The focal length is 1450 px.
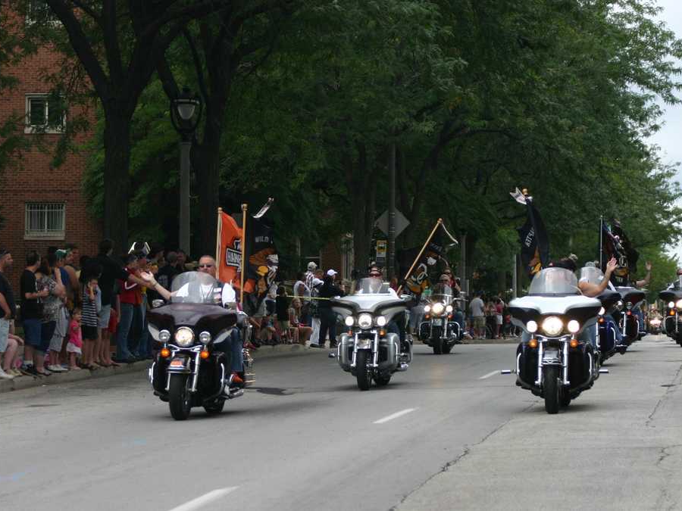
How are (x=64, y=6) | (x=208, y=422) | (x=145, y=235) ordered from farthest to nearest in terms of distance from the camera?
(x=145, y=235), (x=64, y=6), (x=208, y=422)

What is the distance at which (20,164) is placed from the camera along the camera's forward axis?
972 inches

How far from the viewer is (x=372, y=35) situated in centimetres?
2735

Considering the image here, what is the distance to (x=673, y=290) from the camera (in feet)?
122

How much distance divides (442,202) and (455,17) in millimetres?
13244

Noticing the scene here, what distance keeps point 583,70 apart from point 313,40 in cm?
1795

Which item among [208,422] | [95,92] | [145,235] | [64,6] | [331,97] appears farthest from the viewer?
[145,235]

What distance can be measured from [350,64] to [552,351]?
51.2ft

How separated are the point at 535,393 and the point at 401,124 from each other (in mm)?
21020

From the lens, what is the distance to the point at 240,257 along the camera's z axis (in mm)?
19835

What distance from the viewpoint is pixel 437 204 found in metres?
44.1

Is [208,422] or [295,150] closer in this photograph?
[208,422]

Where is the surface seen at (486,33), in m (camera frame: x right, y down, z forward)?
(3.10, -4.75, 31.14)

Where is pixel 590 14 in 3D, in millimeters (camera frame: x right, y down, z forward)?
(6551, -6344, 38243)

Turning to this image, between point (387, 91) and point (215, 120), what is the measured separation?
28.5ft

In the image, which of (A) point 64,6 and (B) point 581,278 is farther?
(A) point 64,6

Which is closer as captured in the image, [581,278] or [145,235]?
[581,278]

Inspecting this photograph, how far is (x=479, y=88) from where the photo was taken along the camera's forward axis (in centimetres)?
3577

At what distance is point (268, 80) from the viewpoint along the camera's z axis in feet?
103

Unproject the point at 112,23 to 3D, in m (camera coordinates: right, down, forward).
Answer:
(-4.04, -4.11, 25.58)

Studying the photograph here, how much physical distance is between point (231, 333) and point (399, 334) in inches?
205

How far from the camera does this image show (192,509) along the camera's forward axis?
29.6ft

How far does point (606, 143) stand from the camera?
4274cm
